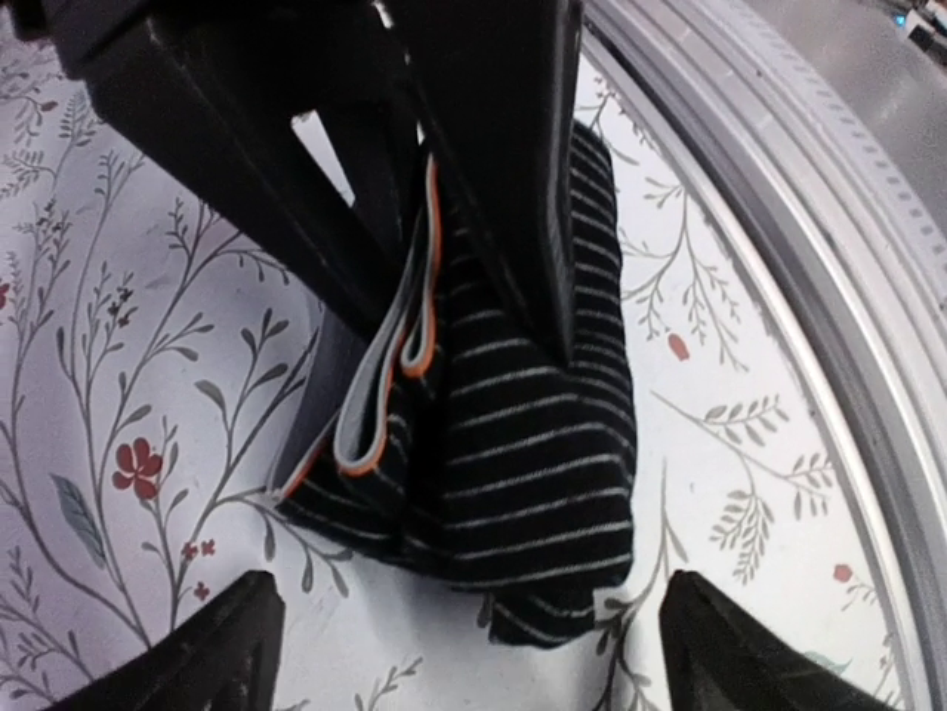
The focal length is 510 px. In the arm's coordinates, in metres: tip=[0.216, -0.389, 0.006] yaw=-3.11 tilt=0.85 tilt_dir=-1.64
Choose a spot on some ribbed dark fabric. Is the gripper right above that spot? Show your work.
Ribbed dark fabric: at (497, 489)
Spot straight below the gripper: (471, 604)
Offset right in the image ≈ 0.001 m
Offset up in the image ≈ 0.020 m
Image right, in the arm's axes = (cos(yaw), sin(yaw)) = (cos(-3.11), sin(-3.11)) = (-1.000, -0.032)
Image up, in the arm's axes = (-sin(yaw), cos(yaw)) = (0.032, -1.000)
Move = offset right × image right + offset up × image up = 0.001 × (-1.000, -0.032) + 0.020 × (0.032, -1.000) = (0.000, -0.020) m
Goal = tip + move = (0.216, -0.389) + (0.000, -0.020) = (0.216, -0.409) m
Length of the move = √(0.000² + (-0.020)²) = 0.02000 m
Lined up (within 0.02 m)? 0.02000 ≥ 0.02, so no
